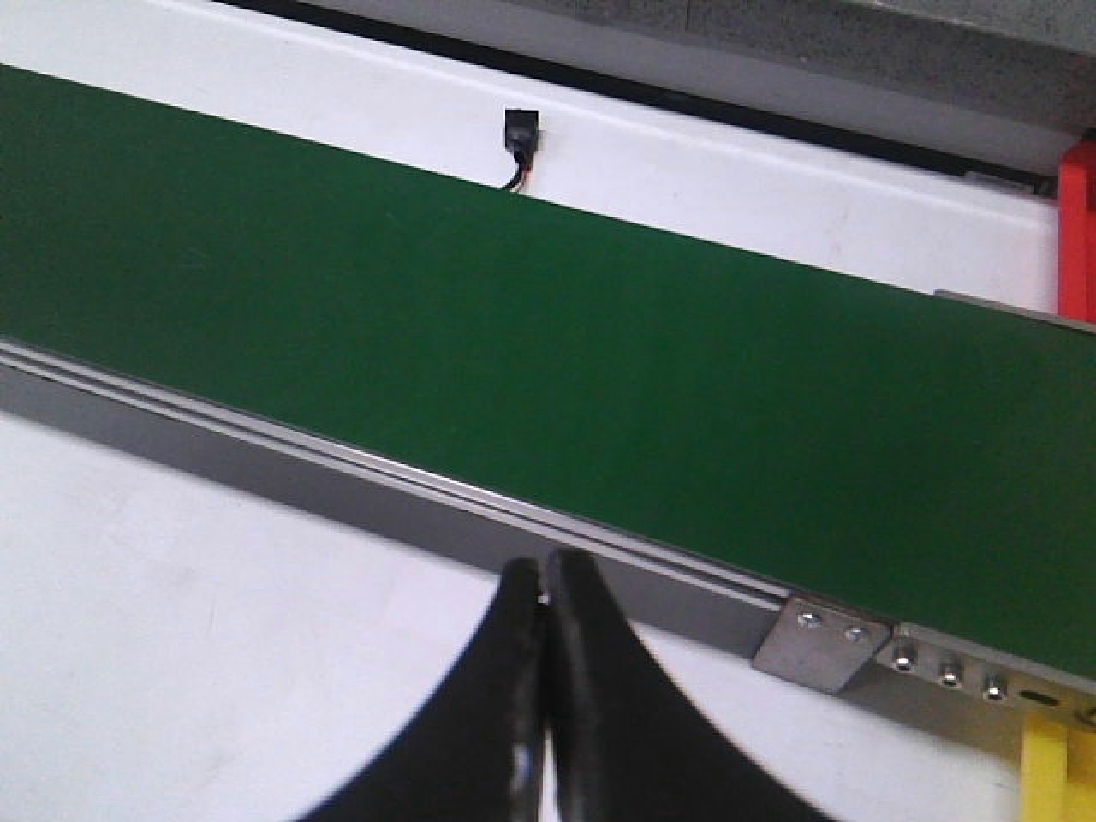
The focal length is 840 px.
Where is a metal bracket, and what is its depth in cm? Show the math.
Location: (819, 643)
Edges: (771, 629), (867, 661)
Size in pixels = √((867 - 771)² + (661 - 629)²) = 101 px
Actual size ≈ 3.3 cm
Depth = focal length · actual size / size in pixels = 840 · 3.3 / 101 = 27.4 cm
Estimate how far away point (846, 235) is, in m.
0.467
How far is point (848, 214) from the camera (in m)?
0.476
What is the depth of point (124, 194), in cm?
38.4
